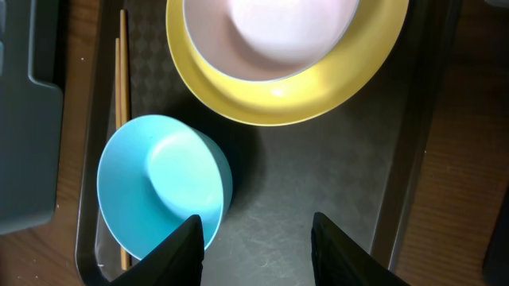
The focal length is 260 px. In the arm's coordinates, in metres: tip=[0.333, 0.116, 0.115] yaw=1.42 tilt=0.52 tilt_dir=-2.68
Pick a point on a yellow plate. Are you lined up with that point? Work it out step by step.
Yellow plate: at (269, 103)
Spot straight below the gripper: (299, 183)
Error right in the picture: about -0.024 m
Error up in the picture: about 0.064 m
Picture right, in the arm's axes = (cos(yaw), sin(yaw)) = (cos(1.42), sin(1.42)) = (0.150, 0.989)
Picture up, in the arm's axes = (-sin(yaw), cos(yaw)) = (-0.989, 0.150)
Move = error right * picture right + error up * picture up = -0.024 * (0.150, 0.989) + 0.064 * (-0.989, 0.150) = (-0.067, -0.014) m
Target = tip + move = (0.333, 0.116) + (-0.067, -0.014) = (0.266, 0.102) m
Distance to move = sqrt((-0.067)^2 + (-0.014)^2) = 0.068 m
Lined up (within 0.02 m)? 0.068 >= 0.02, so no
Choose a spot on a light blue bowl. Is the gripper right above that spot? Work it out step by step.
Light blue bowl: at (165, 173)
Spot straight below the gripper: (299, 183)
Error right in the picture: about -0.130 m
Error up in the picture: about 0.001 m
Picture right, in the arm's axes = (cos(yaw), sin(yaw)) = (cos(1.42), sin(1.42)) = (0.150, 0.989)
Picture up, in the arm's axes = (-sin(yaw), cos(yaw)) = (-0.989, 0.150)
Move = error right * picture right + error up * picture up = -0.130 * (0.150, 0.989) + 0.001 * (-0.989, 0.150) = (-0.020, -0.128) m
Target = tip + move = (0.333, 0.116) + (-0.020, -0.128) = (0.313, -0.012) m
Distance to move = sqrt((-0.020)^2 + (-0.128)^2) = 0.130 m
Lined up (within 0.02 m)? 0.130 >= 0.02, so no
